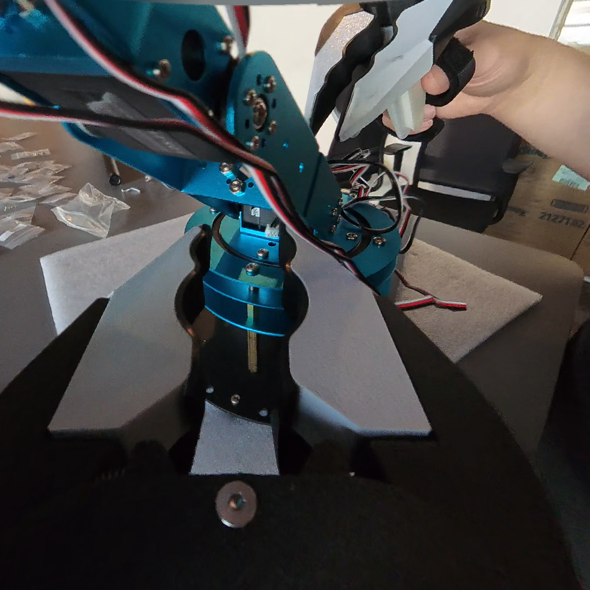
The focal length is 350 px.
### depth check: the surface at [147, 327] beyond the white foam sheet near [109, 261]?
no

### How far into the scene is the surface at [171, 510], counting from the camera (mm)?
It's roughly 51 mm from the lens.

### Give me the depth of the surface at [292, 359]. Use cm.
It's 7.9 cm away.

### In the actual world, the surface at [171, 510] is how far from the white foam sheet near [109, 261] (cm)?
The distance is about 29.5 cm.

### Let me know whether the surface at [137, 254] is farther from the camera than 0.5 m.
no

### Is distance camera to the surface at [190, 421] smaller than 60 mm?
no

